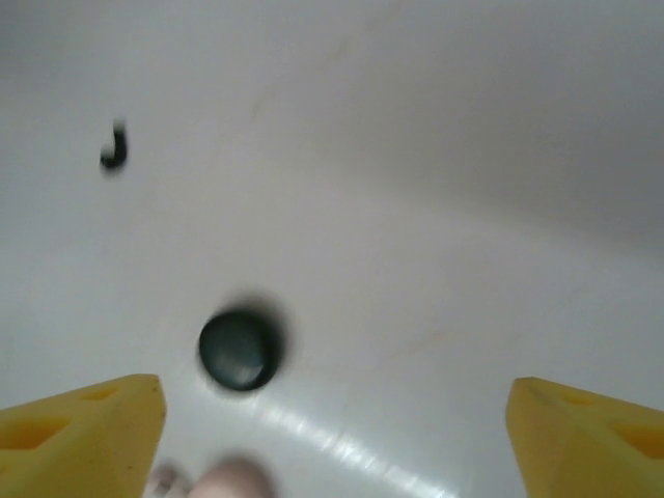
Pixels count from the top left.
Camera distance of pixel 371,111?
221 millimetres

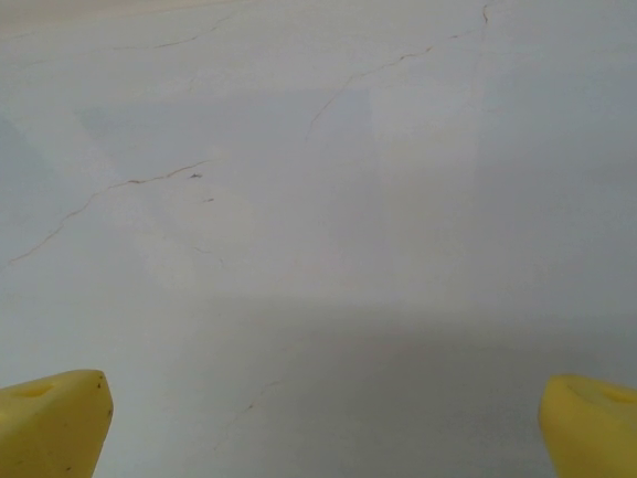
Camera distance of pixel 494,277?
175 millimetres

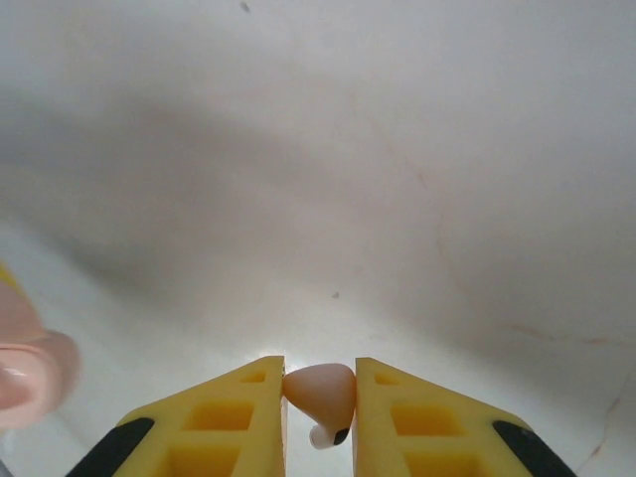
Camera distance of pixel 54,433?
221 millimetres

